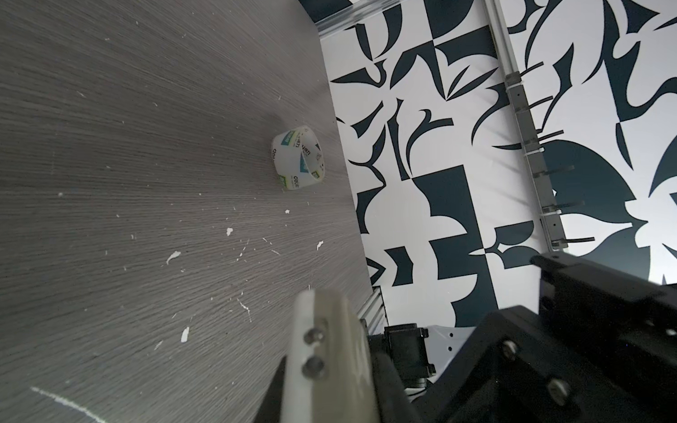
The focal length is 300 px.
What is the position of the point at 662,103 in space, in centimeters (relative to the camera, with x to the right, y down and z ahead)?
(70.3, -22.1, 66.0)

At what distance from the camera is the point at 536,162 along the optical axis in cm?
71.3

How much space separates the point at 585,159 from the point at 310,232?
2.154 ft

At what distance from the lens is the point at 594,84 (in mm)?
697

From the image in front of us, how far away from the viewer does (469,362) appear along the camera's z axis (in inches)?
4.82

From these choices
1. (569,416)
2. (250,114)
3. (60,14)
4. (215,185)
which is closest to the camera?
(569,416)

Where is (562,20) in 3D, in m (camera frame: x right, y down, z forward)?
(0.532, -0.425, 0.714)

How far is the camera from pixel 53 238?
0.576 ft

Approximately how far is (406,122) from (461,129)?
14.4 centimetres

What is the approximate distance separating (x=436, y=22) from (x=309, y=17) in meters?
0.348

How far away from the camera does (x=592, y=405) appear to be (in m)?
0.093

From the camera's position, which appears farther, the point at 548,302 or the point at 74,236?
the point at 74,236

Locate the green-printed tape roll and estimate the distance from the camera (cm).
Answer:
(299, 158), 42.8 cm

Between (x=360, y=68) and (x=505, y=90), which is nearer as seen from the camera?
(x=505, y=90)

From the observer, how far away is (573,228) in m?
0.708

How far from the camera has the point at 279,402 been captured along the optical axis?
0.256 ft

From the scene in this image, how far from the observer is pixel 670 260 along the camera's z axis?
2.166ft

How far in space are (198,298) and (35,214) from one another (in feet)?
0.429
